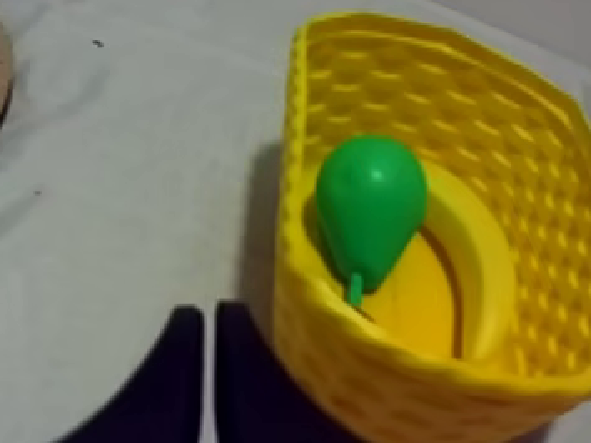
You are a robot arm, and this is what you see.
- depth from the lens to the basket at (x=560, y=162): 34.3cm
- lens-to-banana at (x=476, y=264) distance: 34.2cm
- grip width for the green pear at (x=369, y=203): 5.6cm
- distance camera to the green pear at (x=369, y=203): 31.4cm
